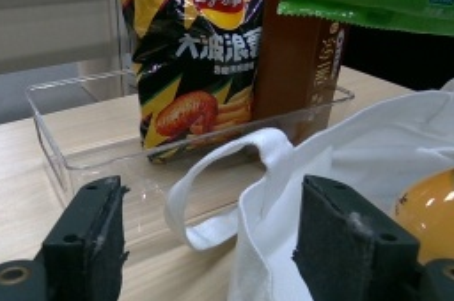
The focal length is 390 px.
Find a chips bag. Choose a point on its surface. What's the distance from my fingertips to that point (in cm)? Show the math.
Where the fingertips would meet: at (214, 202), depth ~ 11.4 cm
Chips bag: at (192, 4), depth ~ 29.8 cm
Ahead = object depth - fingertip depth = 29.8 - 11.4 = 18.4 cm
Right of the fingertips ~ -0.1 cm
Down from the fingertips ~ -14.1 cm
Straight-line distance = sqrt(ahead**2 + right**2 + down**2) = sqrt(18.4**2 + (-0.1)**2 + (-14.1)**2) = 23.2 cm
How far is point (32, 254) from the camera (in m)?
0.281
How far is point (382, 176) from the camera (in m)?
0.279
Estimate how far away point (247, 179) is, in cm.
36.5
